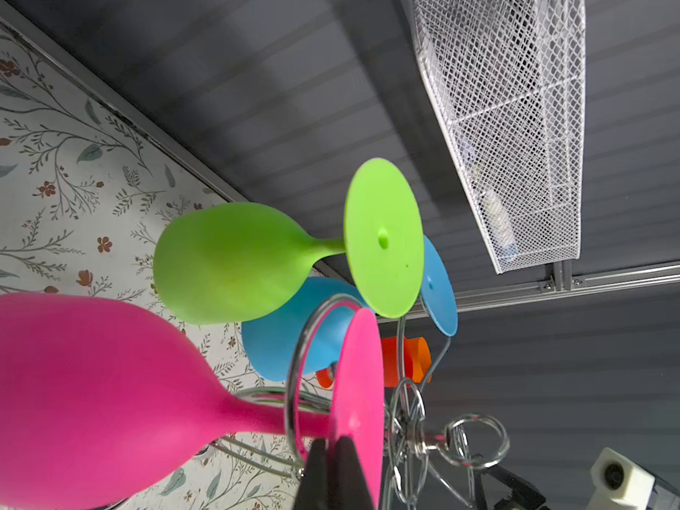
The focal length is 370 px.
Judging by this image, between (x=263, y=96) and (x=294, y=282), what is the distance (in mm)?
313

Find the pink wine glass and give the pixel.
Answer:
[58, 403]

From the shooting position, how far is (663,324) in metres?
0.773

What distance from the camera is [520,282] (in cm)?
91.1

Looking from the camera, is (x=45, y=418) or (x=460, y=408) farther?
(x=460, y=408)

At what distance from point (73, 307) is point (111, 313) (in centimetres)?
1.5

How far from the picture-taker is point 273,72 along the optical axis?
0.434m

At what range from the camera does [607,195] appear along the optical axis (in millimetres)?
604

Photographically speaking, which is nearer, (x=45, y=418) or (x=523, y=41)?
(x=45, y=418)

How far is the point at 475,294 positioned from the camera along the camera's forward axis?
959 mm

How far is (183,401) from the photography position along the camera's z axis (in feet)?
0.434

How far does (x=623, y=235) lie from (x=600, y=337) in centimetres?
23.0

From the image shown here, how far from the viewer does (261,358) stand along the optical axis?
0.322m

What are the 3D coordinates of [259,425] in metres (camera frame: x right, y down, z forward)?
(-0.029, 0.058, 0.135)

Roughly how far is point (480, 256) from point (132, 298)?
25.97 inches

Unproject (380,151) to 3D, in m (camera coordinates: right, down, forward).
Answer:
(0.059, -0.141, 0.543)

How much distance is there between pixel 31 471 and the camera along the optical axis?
0.384 feet

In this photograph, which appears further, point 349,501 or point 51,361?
point 51,361
